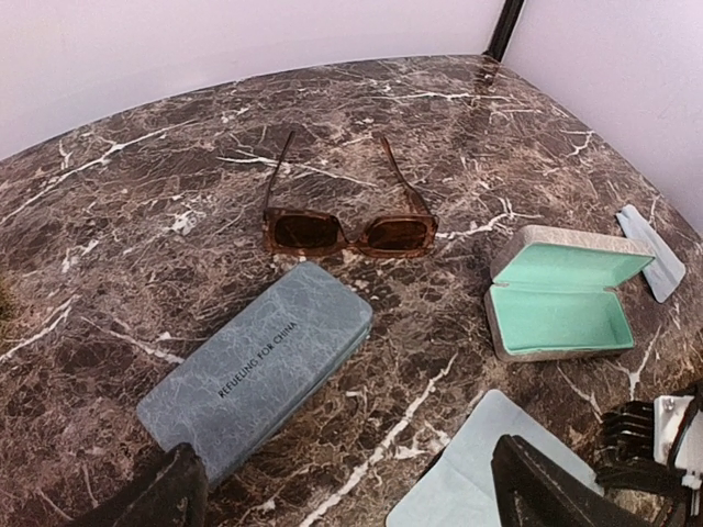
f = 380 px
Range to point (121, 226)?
30.6 cm

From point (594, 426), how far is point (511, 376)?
9.4 cm

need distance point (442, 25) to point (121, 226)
67.5 cm

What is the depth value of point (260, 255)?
30.8 cm

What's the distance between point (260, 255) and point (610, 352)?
32.9 cm

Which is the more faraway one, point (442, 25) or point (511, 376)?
point (442, 25)

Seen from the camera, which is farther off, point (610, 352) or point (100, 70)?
point (100, 70)

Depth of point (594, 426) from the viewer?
24.6 cm

